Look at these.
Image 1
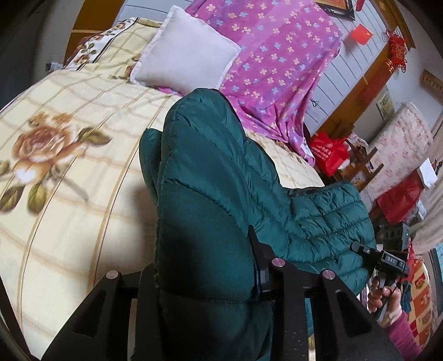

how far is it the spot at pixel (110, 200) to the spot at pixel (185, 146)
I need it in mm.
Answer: about 195 mm
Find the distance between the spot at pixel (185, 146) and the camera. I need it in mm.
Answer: about 96 mm
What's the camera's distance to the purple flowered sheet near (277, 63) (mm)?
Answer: about 764 mm
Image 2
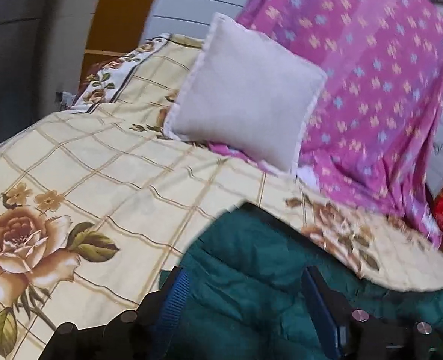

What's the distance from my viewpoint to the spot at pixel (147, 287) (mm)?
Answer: about 240 mm
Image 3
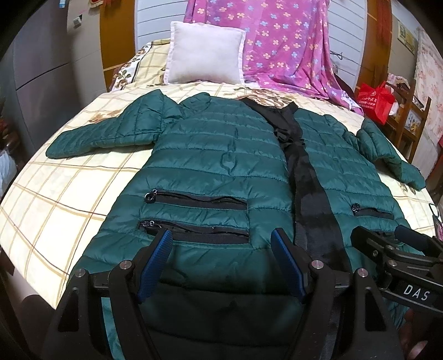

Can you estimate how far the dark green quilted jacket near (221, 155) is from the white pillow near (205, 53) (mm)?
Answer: about 741 mm
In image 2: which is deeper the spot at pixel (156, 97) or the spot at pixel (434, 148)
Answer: the spot at pixel (434, 148)
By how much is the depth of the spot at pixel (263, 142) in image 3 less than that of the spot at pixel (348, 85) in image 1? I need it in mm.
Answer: 682 mm
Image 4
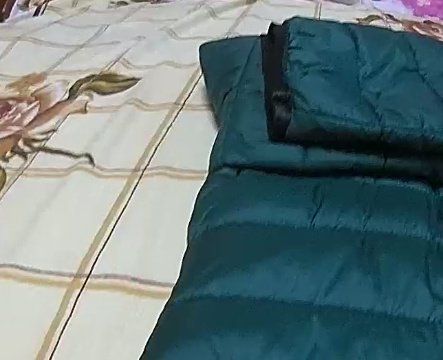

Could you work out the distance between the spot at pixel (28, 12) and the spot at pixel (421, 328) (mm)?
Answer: about 917 mm
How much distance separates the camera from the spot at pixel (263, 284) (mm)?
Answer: about 174 mm
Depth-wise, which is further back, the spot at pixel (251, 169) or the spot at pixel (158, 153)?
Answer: the spot at pixel (158, 153)
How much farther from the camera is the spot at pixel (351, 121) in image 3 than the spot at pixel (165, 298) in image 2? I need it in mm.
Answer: 454 mm
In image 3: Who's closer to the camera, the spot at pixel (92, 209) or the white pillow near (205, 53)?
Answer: the spot at pixel (92, 209)
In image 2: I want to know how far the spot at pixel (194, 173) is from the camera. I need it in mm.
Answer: about 470 mm
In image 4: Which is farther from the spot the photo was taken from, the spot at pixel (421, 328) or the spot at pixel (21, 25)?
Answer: the spot at pixel (21, 25)
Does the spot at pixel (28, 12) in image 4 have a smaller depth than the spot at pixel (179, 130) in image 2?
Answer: no
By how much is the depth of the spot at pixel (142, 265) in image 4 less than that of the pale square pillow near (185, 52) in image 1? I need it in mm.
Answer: 294 mm
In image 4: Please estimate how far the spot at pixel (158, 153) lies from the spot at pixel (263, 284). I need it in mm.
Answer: about 166 mm
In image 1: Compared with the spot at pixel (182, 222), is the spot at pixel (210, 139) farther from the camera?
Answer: yes
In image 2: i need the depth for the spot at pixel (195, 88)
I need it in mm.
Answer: about 593 mm
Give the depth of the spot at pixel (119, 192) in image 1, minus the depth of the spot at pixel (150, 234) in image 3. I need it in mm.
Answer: 80 mm
